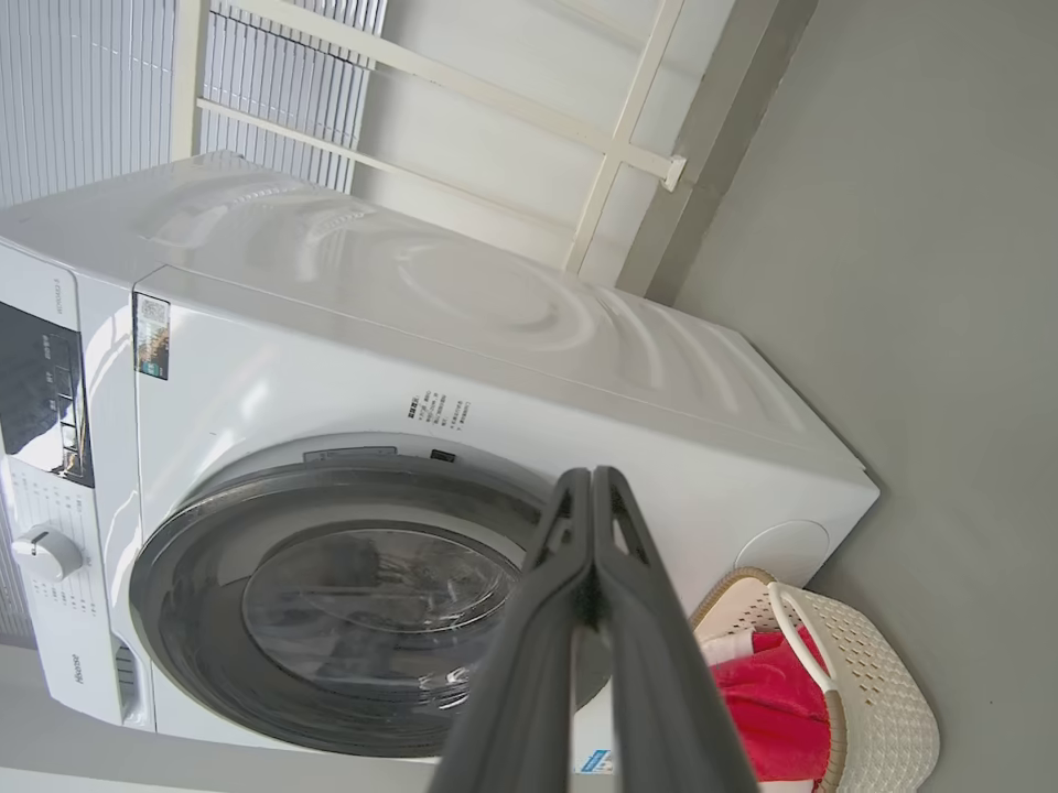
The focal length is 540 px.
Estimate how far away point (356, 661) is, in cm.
67.6
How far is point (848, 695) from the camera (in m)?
0.446
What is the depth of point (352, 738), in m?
0.681
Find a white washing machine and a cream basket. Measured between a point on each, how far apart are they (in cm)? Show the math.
White washing machine: pixel (308, 387), depth ≈ 46.4 cm
Cream basket: pixel (881, 717), depth ≈ 44.9 cm
Gap in the image plane ≈ 56.3 cm
Depth gap = 46.4 - 44.9 = 1.5 cm
Straight-line distance = √(gap in the image plane² + depth gap²) = √(56.3² + 1.5²) = 56.3 cm
